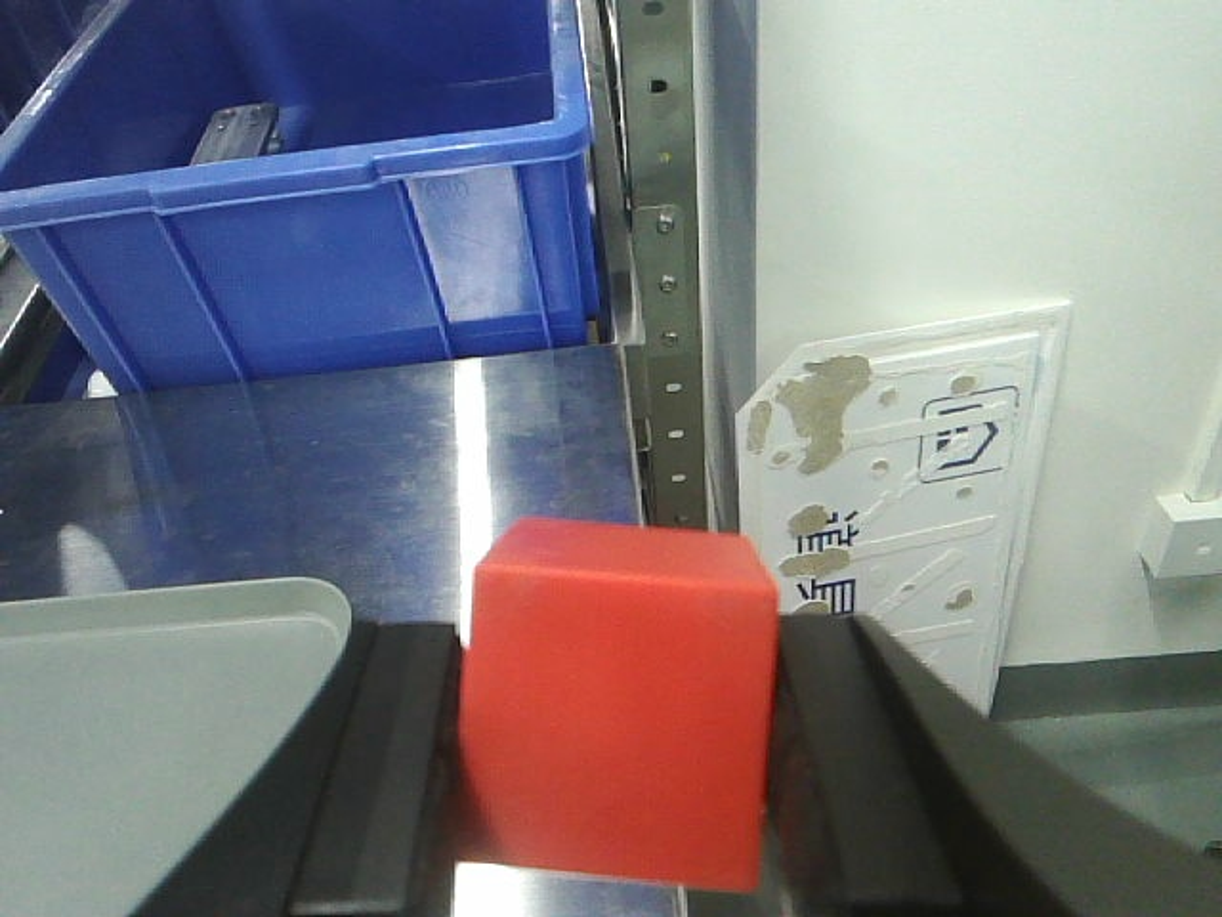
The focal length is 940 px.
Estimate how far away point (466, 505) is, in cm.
47.5
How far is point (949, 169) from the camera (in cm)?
78.2
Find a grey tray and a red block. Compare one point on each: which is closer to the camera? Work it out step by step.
Grey tray: pixel (155, 707), depth ~ 37.5 cm
Red block: pixel (623, 669), depth ~ 9.7 cm
Depths: 9.7 < 37.5
Closer to the camera: red block
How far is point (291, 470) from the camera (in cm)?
49.7
